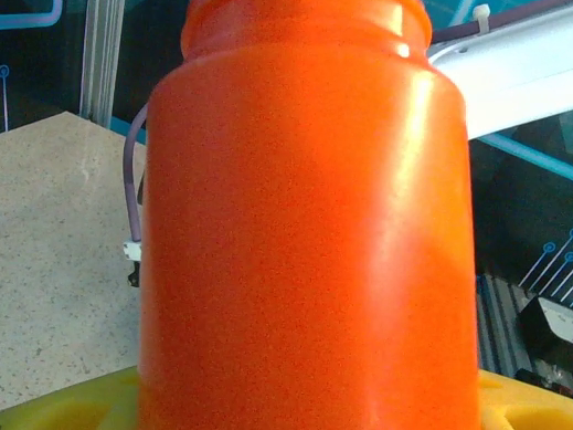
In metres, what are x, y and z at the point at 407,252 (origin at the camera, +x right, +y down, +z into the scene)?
(0.014, 0.004, 0.050)

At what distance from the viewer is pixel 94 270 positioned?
45.5 centimetres

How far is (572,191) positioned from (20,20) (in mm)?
800

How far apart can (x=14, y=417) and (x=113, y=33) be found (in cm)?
74.5

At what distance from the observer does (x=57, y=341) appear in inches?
14.73

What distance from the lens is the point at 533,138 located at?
0.604 m

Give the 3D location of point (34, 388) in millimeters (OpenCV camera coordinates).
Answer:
(-196, 135, 334)

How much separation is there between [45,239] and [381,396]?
50.2 centimetres

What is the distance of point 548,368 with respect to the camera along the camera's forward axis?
54.9 centimetres

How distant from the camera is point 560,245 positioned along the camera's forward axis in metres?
0.657

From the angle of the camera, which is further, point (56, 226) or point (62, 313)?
point (56, 226)

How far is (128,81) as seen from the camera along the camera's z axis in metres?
0.740

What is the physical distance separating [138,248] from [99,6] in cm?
49.6

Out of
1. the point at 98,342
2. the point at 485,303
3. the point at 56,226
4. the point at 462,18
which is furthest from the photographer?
the point at 485,303

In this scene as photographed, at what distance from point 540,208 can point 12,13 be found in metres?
0.777

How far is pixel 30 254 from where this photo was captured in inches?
17.52

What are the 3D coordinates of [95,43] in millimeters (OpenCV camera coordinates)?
(-302, -271, 693)

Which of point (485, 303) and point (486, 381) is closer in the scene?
point (486, 381)

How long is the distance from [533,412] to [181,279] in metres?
0.056

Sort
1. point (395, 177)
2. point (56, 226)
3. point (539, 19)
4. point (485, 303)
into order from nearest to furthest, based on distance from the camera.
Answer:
1. point (395, 177)
2. point (539, 19)
3. point (56, 226)
4. point (485, 303)

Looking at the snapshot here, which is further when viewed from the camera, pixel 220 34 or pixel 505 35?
pixel 505 35

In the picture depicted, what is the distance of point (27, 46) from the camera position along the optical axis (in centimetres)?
59.6

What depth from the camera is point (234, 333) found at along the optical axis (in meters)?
0.047
